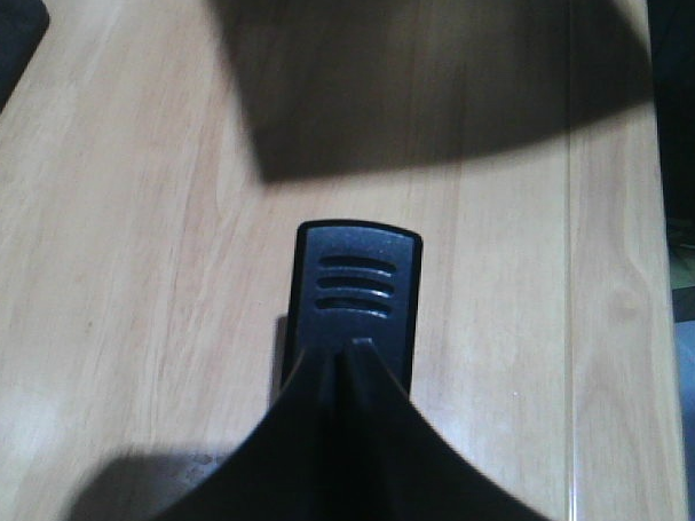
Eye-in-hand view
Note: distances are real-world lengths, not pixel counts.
the spot at (266, 56)–the spot at (354, 418) distance	222 mm
deeper of the spot at (479, 381) and the spot at (354, 418)	the spot at (479, 381)
the spot at (650, 338) depth	224 mm
lens-to-spot at (532, 295) distance	228 mm
the spot at (606, 470) distance to camera	204 mm
the spot at (266, 56) minus the spot at (182, 267) depth	43 mm
Euclidean the spot at (182, 267)–the spot at (532, 295)	141 mm
